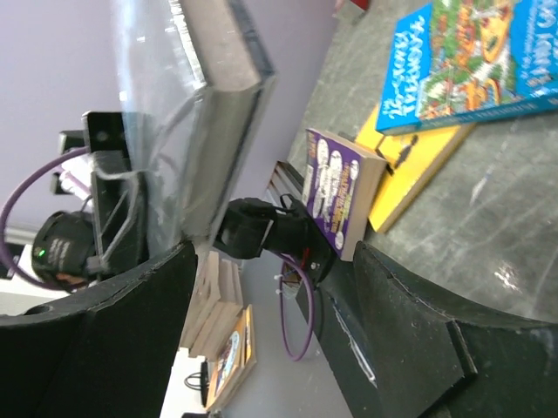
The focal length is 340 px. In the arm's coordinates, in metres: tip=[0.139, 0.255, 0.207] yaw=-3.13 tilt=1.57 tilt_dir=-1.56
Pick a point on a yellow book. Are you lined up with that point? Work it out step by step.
Yellow book: at (415, 156)
Spot straight below the gripper: (273, 249)
Offset right in the image ≈ -0.045 m, ignoring height (the point only appears right of the landing spot because of the viewpoint)
Offset up in the image ≈ 0.187 m
Image right, in the arm's axes = (cos(yaw), sin(yaw)) = (cos(-3.13), sin(-3.13)) = (-1.000, -0.012)
Image up, in the arm's axes = (-sin(yaw), cos(yaw)) = (0.012, -1.000)
Move = offset right * image right + offset up * image up = -0.045 * (-1.000, -0.012) + 0.187 * (0.012, -1.000) = (0.047, -0.186) m
Target = tip + move = (0.139, 0.255) + (0.047, -0.186) = (0.186, 0.069) m
Length of the move = sqrt(0.047^2 + (-0.186)^2) = 0.192 m
Lined up (within 0.02 m)? 0.192 >= 0.02, so no
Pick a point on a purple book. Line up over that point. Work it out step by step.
Purple book: at (343, 171)
Spot straight below the gripper: (273, 249)
Offset right in the image ≈ -0.128 m, ignoring height (the point only appears right of the landing spot because of the viewpoint)
Offset up in the image ≈ 0.229 m
Image right, in the arm's axes = (cos(yaw), sin(yaw)) = (cos(-3.13), sin(-3.13)) = (-1.000, -0.012)
Image up, in the arm's axes = (-sin(yaw), cos(yaw)) = (0.012, -1.000)
Move = offset right * image right + offset up * image up = -0.128 * (-1.000, -0.012) + 0.229 * (0.012, -1.000) = (0.131, -0.227) m
Target = tip + move = (0.139, 0.255) + (0.131, -0.227) = (0.270, 0.028) m
Length of the move = sqrt(0.131^2 + (-0.227)^2) = 0.262 m
Lined up already (within 0.02 m)? 0.262 >= 0.02, so no
